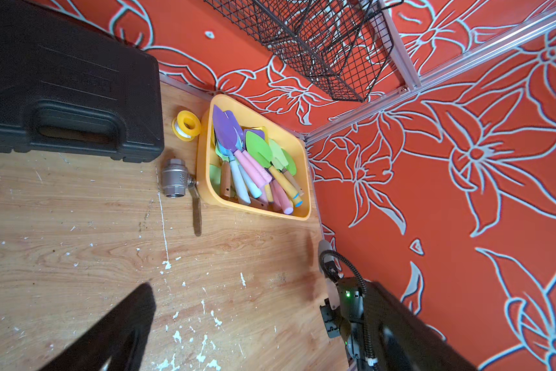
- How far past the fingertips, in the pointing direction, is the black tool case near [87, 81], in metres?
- About 0.280 m.
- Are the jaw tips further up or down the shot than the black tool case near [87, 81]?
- Down.
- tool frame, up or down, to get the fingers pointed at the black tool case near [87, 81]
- Up.
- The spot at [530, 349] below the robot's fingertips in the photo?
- Yes.
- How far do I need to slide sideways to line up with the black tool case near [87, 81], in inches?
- Left by 9.9 in.
